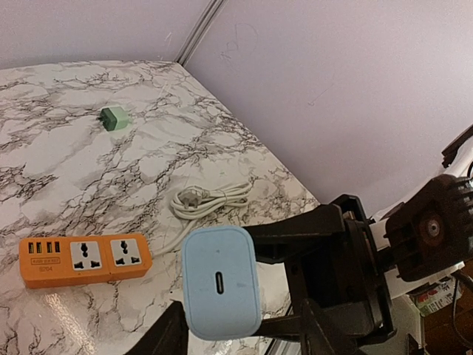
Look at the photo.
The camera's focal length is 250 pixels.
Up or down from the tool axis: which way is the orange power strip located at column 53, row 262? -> Down
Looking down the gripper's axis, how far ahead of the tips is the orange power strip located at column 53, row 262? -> 87 millimetres
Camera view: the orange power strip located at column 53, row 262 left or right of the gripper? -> Left
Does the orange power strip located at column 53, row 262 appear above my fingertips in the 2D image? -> Yes
